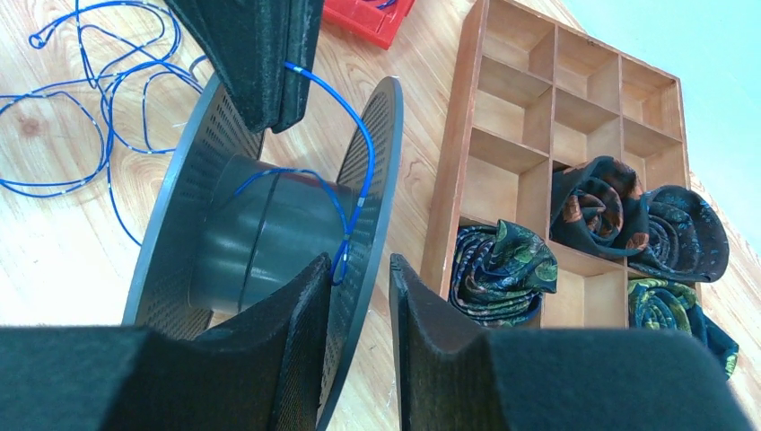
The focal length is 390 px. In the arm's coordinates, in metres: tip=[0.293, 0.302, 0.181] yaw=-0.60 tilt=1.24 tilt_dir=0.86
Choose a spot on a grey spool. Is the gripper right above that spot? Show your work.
Grey spool: pixel (228, 244)
Where the gripper would land: (361, 263)
Error right in the picture ~ -0.051 m
Error up in the picture ~ 0.009 m
Picture right, in the arm's axes = (cos(yaw), sin(yaw)) = (cos(-0.60), sin(-0.60)) = (0.825, -0.565)
Picture up, in the arm's axes = (-sin(yaw), cos(yaw)) = (0.565, 0.825)
Move = error right * picture right + error up * picture up = -0.051 * (0.825, -0.565) + 0.009 * (0.565, 0.825) = (-0.037, 0.036) m
Goal = tip + move = (0.293, 0.302) + (-0.037, 0.036) = (0.256, 0.338) m
Length of the move = sqrt((-0.037)**2 + 0.036**2) = 0.052 m
Lined up (within 0.02 m)? 0.052 >= 0.02, so no
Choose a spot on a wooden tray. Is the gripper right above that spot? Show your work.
Wooden tray: pixel (558, 102)
Where the gripper would land: (361, 263)
Error right in the picture ~ 0.244 m
Error up in the picture ~ 0.217 m
Picture right, in the arm's axes = (cos(yaw), sin(yaw)) = (cos(-0.60), sin(-0.60)) = (0.825, -0.565)
Picture up, in the arm's axes = (-sin(yaw), cos(yaw)) = (0.565, 0.825)
Move = error right * picture right + error up * picture up = 0.244 * (0.825, -0.565) + 0.217 * (0.565, 0.825) = (0.324, 0.041) m
Goal = tip + move = (0.293, 0.302) + (0.324, 0.041) = (0.617, 0.343) m
Length of the move = sqrt(0.324**2 + 0.041**2) = 0.327 m
Lined up (within 0.02 m)? 0.327 >= 0.02, so no
